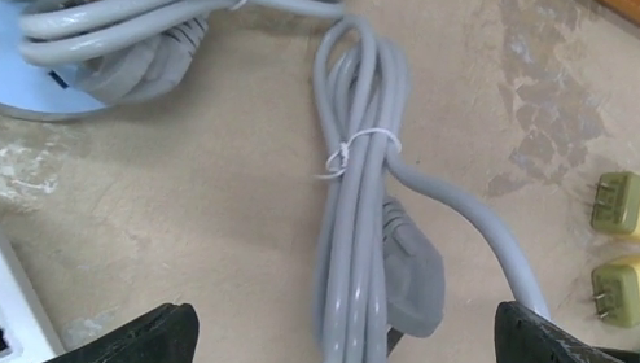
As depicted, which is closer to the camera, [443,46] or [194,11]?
[194,11]

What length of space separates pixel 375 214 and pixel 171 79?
9.4cm

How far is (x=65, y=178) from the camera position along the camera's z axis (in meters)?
0.25

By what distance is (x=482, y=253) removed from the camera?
0.33 meters

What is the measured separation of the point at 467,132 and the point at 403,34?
69 millimetres

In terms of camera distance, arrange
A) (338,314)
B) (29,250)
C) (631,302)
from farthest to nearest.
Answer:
(631,302)
(29,250)
(338,314)

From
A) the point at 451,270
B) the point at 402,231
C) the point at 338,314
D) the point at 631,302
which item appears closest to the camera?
the point at 338,314

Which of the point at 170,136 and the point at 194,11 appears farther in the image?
the point at 170,136

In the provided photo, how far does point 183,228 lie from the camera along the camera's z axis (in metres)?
0.27

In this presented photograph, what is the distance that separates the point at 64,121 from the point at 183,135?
0.05 metres

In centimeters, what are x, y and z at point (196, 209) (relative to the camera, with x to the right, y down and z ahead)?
(-5.7, 1.4, 26.8)

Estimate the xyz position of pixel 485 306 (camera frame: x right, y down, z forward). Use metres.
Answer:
(0.102, 0.077, 0.331)

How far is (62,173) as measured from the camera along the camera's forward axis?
24.8 centimetres

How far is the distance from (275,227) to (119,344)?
173 millimetres

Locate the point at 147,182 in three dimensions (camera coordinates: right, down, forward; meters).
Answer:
(-0.077, 0.001, 0.261)

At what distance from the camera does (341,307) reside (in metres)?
0.20

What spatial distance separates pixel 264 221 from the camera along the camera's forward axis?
0.28 metres

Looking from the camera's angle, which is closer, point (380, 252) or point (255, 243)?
point (380, 252)

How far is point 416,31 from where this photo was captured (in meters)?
0.32

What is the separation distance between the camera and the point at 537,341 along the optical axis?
0.356ft

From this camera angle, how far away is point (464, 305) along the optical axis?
0.33 m

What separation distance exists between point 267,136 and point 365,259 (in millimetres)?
105

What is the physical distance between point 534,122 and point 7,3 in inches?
11.33
